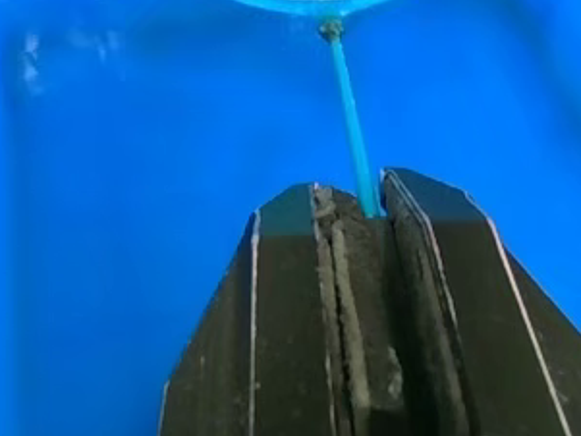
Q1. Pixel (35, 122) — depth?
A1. Approx. 8.4 in.

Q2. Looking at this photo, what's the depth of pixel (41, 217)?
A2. Approx. 7.8 in.

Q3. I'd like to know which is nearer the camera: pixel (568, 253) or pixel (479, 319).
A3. Pixel (479, 319).

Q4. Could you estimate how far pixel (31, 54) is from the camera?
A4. Approx. 8.8 in.

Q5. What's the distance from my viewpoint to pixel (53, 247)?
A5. Approx. 7.6 in.

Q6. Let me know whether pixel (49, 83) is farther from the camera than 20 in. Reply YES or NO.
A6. NO.

